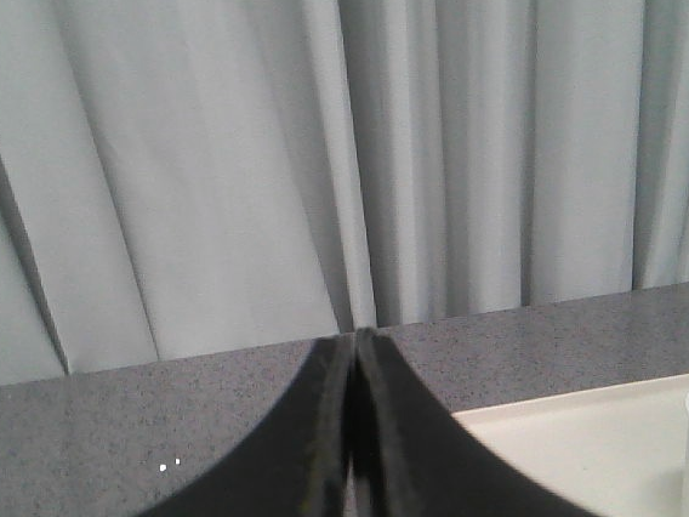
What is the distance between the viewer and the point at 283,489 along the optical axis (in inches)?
2.47

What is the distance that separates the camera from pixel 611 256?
675mm

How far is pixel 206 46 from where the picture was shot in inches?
20.86

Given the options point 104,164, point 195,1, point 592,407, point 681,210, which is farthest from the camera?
point 681,210

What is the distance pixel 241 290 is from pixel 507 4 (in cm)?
38.0

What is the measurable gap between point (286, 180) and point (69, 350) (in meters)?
0.272

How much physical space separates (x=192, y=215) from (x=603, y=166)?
1.422 ft

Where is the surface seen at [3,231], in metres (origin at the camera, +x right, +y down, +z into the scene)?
(-0.314, -0.025, 0.558)

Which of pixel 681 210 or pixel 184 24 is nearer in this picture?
pixel 184 24

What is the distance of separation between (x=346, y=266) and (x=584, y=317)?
258 mm

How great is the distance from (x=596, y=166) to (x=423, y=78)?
212mm

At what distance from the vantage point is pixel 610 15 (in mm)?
582

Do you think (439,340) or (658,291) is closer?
(439,340)

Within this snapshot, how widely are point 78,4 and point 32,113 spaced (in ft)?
0.337

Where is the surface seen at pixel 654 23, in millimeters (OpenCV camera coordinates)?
(324, -246, 621)

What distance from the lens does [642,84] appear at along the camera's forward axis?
0.635 m

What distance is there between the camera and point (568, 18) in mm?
597

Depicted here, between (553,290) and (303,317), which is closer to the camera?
(303,317)

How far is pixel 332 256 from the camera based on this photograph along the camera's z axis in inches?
25.30

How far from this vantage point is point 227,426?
50.5cm

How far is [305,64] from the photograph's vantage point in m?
0.574

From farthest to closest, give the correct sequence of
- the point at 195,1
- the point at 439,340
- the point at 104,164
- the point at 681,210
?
the point at 681,210 > the point at 439,340 > the point at 104,164 > the point at 195,1

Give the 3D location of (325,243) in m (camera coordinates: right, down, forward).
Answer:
(-0.020, -0.016, 0.636)
